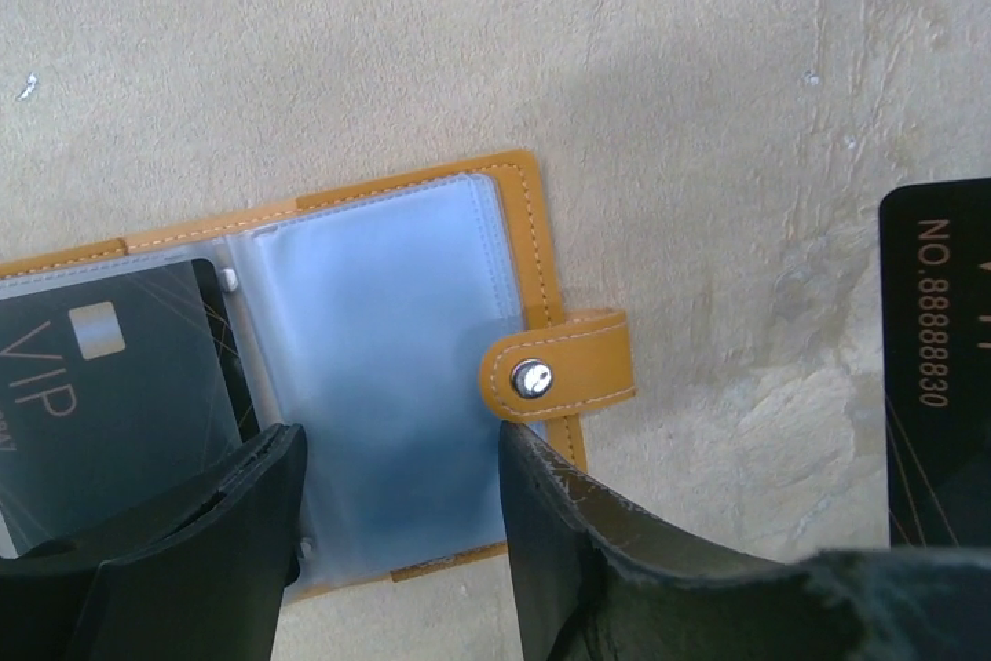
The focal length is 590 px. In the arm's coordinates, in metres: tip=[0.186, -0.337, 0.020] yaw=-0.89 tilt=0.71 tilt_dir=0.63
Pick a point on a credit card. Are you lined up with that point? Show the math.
Credit card: at (946, 358)
Going straight down, the gripper lands at: (398, 434)
Gap right in the picture: about 0.066 m
Gap up in the picture: about 0.033 m
Picture right, in the arm's axes = (cos(yaw), sin(yaw)) = (cos(-0.89), sin(-0.89)) = (0.629, -0.777)
Picture up, in the arm's axes = (-sin(yaw), cos(yaw)) = (0.777, 0.629)
Move = gap right * picture right + gap up * picture up = 0.066 * (0.629, -0.777) + 0.033 * (0.777, 0.629) = (0.067, -0.031) m
Target = tip + move = (0.186, -0.337) + (0.067, -0.031) = (0.253, -0.368) m
Distance to move = sqrt(0.067^2 + (-0.031)^2) = 0.074 m
Lined up (within 0.02 m)? 0.074 >= 0.02, so no
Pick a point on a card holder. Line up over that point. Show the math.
Card holder: at (388, 276)
Going straight down, the gripper lands at: (398, 434)
Gap right in the picture: about -0.003 m
Gap up in the picture: about 0.040 m
Picture right, in the arm's axes = (cos(yaw), sin(yaw)) = (cos(-0.89), sin(-0.89)) = (0.629, -0.777)
Picture up, in the arm's axes = (-sin(yaw), cos(yaw)) = (0.777, 0.629)
Move = gap right * picture right + gap up * picture up = -0.003 * (0.629, -0.777) + 0.040 * (0.777, 0.629) = (0.029, 0.027) m
Target = tip + move = (0.186, -0.337) + (0.029, 0.027) = (0.215, -0.310) m
Distance to move = sqrt(0.029^2 + 0.027^2) = 0.040 m
Lined up already (within 0.02 m)? 0.040 >= 0.02, so no
